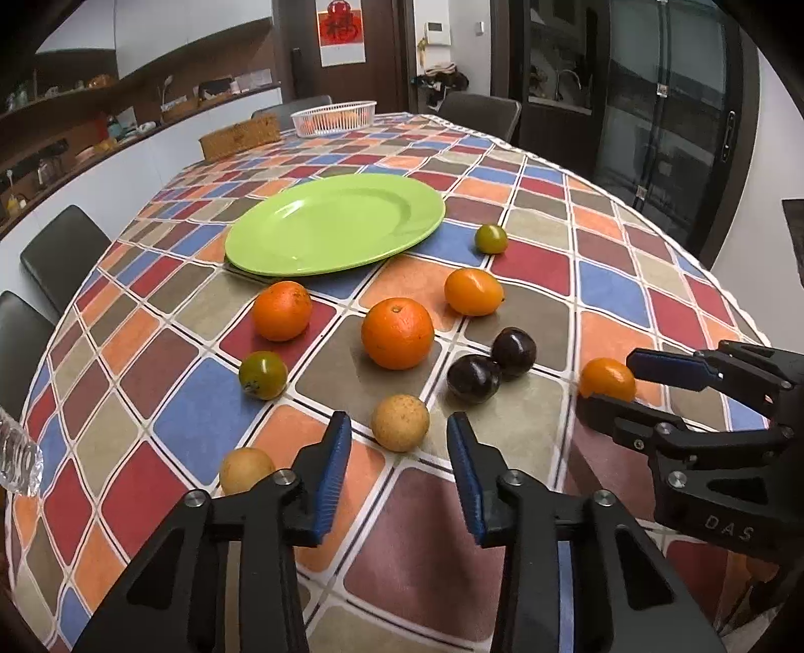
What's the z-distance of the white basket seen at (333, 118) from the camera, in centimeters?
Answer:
68.2 centimeters.
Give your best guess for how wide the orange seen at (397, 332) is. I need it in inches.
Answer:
1.5 inches.
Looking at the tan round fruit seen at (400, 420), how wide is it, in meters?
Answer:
0.025 meters.
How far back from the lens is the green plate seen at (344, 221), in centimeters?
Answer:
29.1 centimeters.
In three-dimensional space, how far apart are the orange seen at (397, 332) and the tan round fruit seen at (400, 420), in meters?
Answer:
0.046 meters.
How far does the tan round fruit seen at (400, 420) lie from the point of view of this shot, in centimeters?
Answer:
13.2 centimeters.
